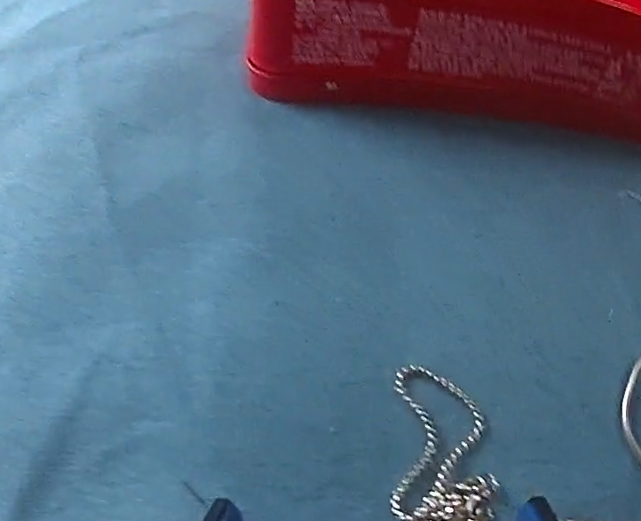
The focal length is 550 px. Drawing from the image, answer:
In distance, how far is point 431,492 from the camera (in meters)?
0.130

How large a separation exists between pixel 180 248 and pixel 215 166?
3.7cm

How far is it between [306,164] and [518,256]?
8.0 cm

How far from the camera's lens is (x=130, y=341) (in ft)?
0.489

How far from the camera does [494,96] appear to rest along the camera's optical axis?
0.704ft

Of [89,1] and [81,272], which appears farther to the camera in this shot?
[89,1]

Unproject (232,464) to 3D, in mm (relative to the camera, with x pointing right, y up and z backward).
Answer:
(-23, -51, -131)

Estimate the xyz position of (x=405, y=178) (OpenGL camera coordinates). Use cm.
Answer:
(3.0, 3.0, -19.4)

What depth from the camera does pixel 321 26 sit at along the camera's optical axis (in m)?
0.189

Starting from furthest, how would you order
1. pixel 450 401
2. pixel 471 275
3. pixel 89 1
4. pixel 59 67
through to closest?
pixel 89 1
pixel 59 67
pixel 471 275
pixel 450 401

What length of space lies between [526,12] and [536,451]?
0.510 ft

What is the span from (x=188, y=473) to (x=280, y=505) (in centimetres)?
2.5

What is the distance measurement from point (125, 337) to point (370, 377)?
7.1 centimetres

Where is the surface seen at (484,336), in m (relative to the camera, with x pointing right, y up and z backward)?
(0.049, -0.022, -0.158)

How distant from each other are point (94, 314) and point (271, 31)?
0.386 feet

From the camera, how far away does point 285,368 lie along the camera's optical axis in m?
0.148

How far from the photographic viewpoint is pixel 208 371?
14.5 centimetres

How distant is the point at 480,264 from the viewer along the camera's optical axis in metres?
0.174

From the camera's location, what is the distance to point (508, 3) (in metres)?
0.178

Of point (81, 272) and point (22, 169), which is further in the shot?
point (22, 169)

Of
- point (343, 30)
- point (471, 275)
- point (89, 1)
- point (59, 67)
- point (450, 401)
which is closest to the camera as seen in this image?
point (450, 401)

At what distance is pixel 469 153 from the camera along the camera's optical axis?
207mm

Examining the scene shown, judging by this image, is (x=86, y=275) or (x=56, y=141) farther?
(x=56, y=141)
